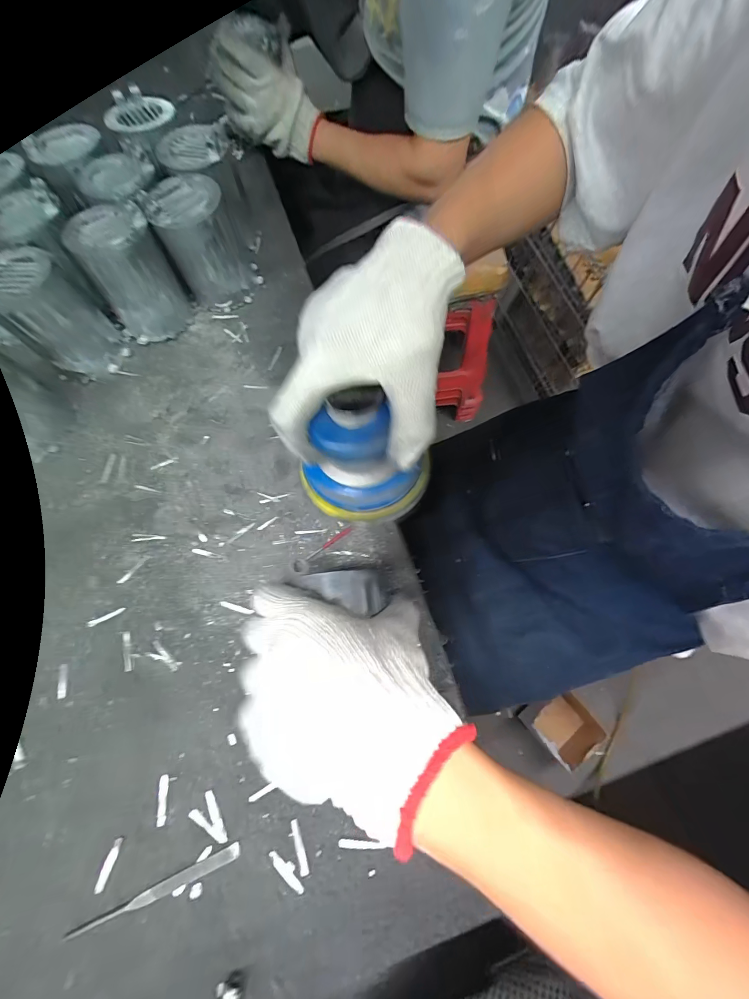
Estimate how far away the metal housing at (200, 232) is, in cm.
45.6
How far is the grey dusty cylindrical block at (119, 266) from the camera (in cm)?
44.4
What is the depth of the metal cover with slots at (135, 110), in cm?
46.9
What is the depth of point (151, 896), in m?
0.28
